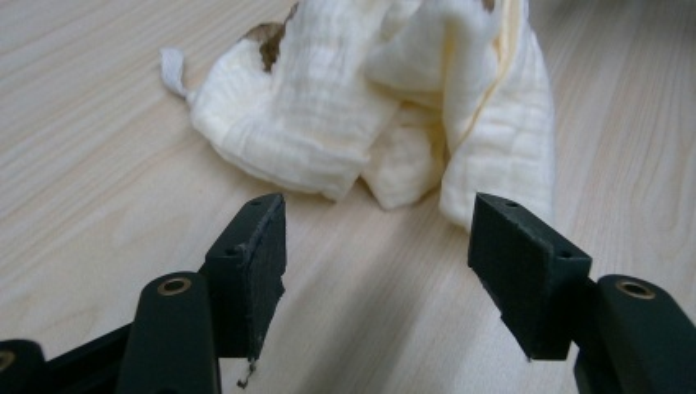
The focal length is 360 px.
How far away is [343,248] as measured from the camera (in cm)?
13.6

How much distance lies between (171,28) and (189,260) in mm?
134

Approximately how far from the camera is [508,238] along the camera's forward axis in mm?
79

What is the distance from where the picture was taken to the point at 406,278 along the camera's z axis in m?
0.132

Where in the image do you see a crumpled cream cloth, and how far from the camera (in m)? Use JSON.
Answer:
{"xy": [370, 105], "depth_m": 0.130}

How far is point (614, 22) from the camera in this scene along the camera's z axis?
0.222 meters

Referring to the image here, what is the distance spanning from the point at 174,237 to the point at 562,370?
5.60 inches

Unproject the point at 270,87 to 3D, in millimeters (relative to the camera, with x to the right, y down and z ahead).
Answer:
(-33, -47, 152)

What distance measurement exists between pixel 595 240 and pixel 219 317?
0.485ft

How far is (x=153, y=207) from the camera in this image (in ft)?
0.453

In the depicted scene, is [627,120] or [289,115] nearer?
[289,115]

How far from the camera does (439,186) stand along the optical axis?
0.501ft

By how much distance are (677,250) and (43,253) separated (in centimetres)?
24.5

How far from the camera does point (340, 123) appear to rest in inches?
5.17

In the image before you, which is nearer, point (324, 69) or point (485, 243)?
point (485, 243)

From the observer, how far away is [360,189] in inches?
5.88

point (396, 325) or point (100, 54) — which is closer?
point (396, 325)

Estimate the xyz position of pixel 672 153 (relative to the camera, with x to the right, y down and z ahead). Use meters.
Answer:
(0.157, -0.021, 0.172)
